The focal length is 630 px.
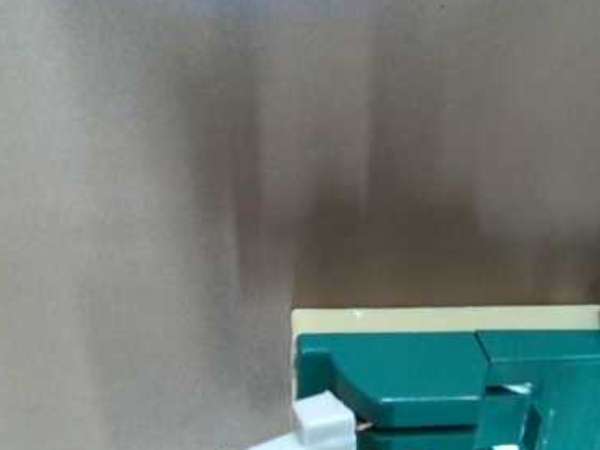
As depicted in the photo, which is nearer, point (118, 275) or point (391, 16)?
point (391, 16)

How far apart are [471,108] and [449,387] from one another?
75mm

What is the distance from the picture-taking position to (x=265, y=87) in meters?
0.166

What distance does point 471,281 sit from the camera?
0.615ft

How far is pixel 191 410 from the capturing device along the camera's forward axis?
0.198m

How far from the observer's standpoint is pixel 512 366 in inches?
6.46

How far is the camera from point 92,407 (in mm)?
196

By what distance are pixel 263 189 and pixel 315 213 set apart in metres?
0.016

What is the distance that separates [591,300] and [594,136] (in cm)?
5.3

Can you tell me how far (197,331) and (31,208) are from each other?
0.057 m

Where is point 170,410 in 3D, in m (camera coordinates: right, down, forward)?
(-0.041, 0.059, 0.198)

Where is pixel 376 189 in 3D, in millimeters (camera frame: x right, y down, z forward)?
(22, -10, 177)

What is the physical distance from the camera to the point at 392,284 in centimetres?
18.7

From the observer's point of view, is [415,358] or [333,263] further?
[333,263]

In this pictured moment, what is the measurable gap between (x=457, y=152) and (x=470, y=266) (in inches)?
1.41

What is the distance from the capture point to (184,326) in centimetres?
18.8

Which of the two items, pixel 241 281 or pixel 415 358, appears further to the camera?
pixel 241 281

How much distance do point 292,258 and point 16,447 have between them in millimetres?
108

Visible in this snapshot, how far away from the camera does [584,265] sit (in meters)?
0.187

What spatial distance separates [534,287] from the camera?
0.189 m

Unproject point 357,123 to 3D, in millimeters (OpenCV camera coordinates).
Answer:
(16, -27, 170)
